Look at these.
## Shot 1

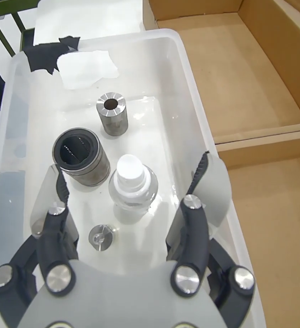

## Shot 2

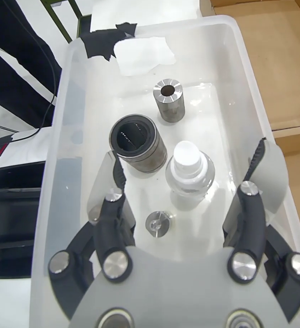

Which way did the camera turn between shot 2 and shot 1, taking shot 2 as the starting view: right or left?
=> right
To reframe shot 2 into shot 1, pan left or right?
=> right
